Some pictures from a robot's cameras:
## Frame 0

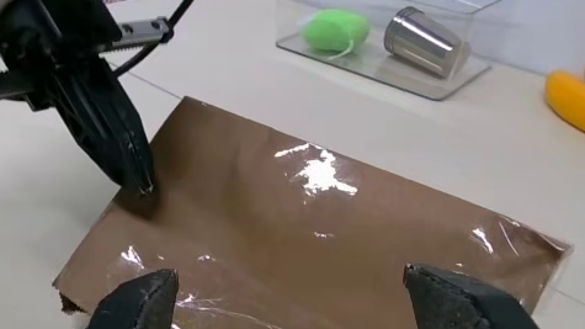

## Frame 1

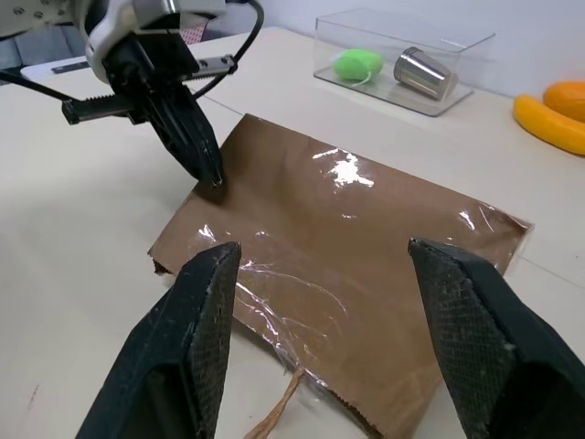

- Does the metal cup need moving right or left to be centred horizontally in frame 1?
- Left.
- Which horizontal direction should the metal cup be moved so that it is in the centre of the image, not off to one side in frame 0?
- Left.
